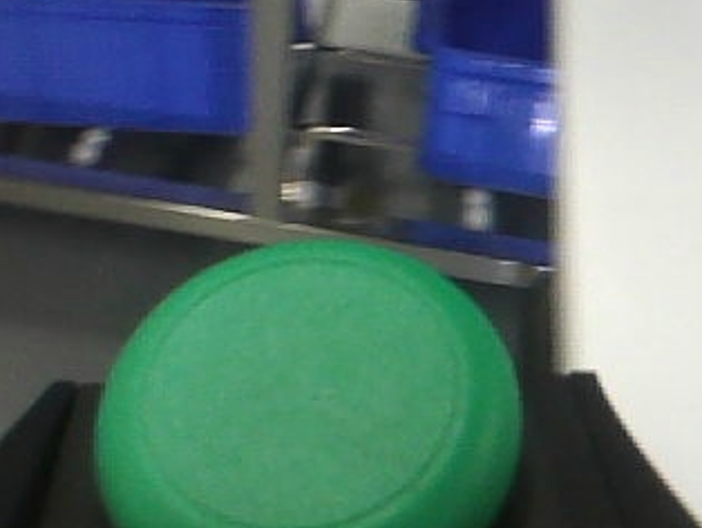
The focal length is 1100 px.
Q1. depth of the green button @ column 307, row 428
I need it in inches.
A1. 3.7 inches from the camera.

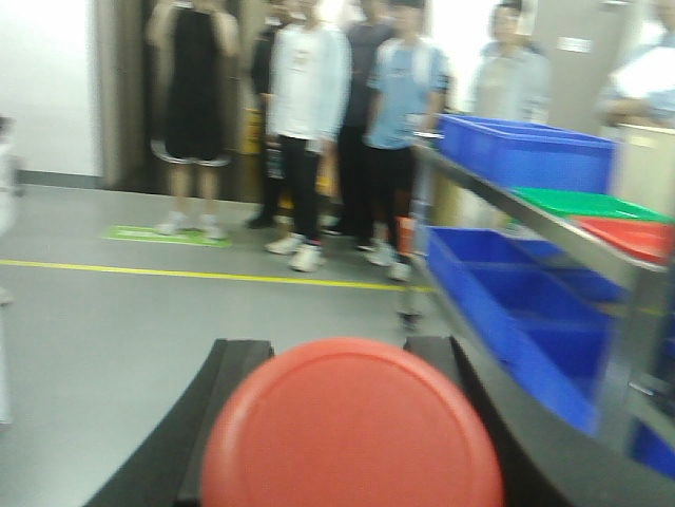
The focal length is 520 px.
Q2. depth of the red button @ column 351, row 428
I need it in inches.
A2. 2.9 inches from the camera.

